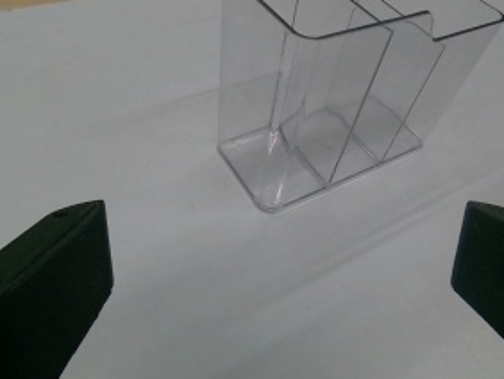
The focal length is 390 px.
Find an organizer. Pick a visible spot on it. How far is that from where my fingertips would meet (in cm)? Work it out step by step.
Where the fingertips would meet: pixel (292, 236), depth ≈ 11.2 cm
Organizer: pixel (342, 75), depth ≈ 14.8 cm
Forward = object depth − fingertip depth = 14.8 − 11.2 = 3.6 cm
Right of the fingertips ≈ 2.3 cm
Down from the fingertips ≈ -6.0 cm
Straight-line distance = √(forward² + right² + down²) = √(3.6² + 2.3² + (-6.0)²) = 7.4 cm
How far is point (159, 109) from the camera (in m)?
0.247
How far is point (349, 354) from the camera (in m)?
0.170
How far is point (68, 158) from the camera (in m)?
0.216
